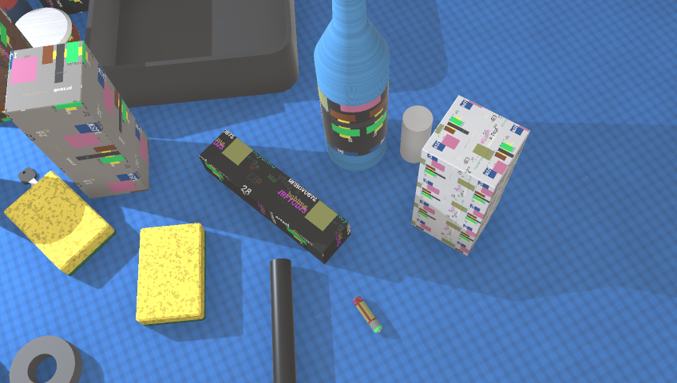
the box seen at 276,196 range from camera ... 73.2 centimetres.
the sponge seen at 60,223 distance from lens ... 74.4 centimetres.
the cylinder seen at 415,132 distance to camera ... 71.6 centimetres.
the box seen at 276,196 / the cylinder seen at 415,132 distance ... 17.6 centimetres.
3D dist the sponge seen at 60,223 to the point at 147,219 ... 9.8 centimetres.
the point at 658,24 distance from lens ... 85.3 centimetres.
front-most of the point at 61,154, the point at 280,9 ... The point at 61,154.
